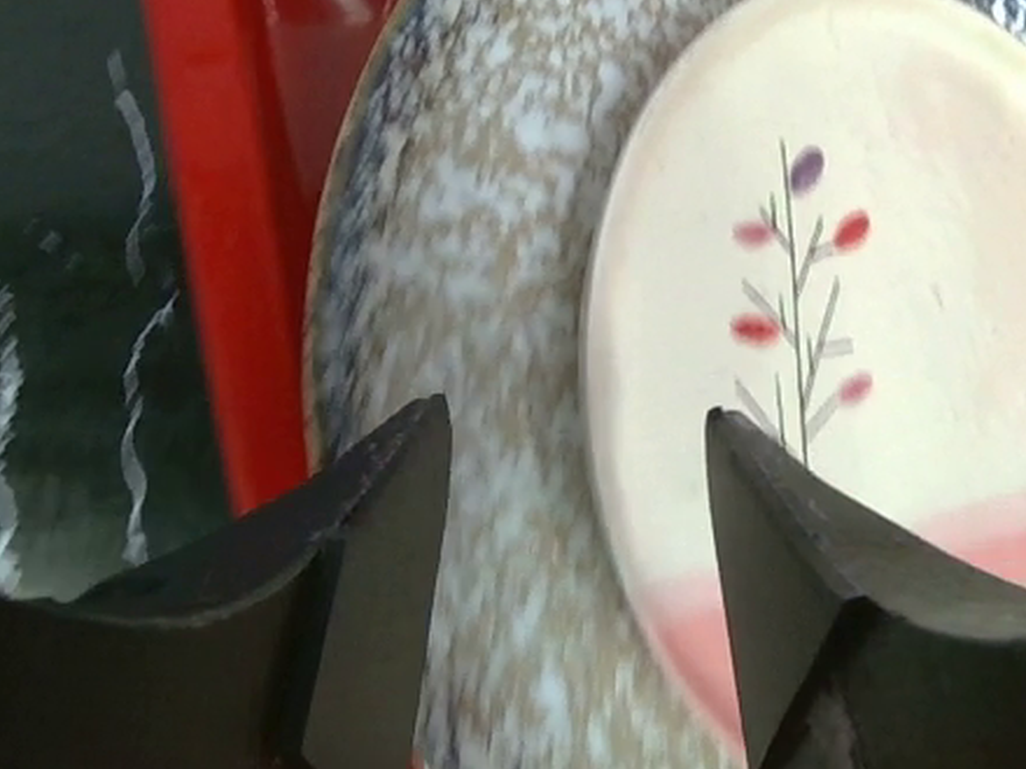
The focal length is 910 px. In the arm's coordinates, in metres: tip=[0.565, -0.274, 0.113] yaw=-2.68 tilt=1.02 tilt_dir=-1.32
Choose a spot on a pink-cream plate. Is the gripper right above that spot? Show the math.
Pink-cream plate: pixel (868, 238)
Spot straight below the gripper: (527, 427)
Gap right in the picture ≈ 0.091 m
Gap up in the picture ≈ 0.048 m
Picture right, in the arm's axes = (cos(yaw), sin(yaw)) = (cos(-2.68), sin(-2.68)) = (-0.895, -0.445)
Picture up, in the arm's axes = (-sin(yaw), cos(yaw)) = (0.445, -0.895)
Move = gap right × picture right + gap up × picture up = 0.091 × (-0.895, -0.445) + 0.048 × (0.445, -0.895) = (-0.060, -0.083) m
Goal = tip + move = (0.565, -0.274) + (-0.060, -0.083) = (0.505, -0.357) m
Distance to move = √((-0.060)² + (-0.083)²) = 0.102 m
Lined up (within 0.02 m)? 0.102 ≥ 0.02, so no
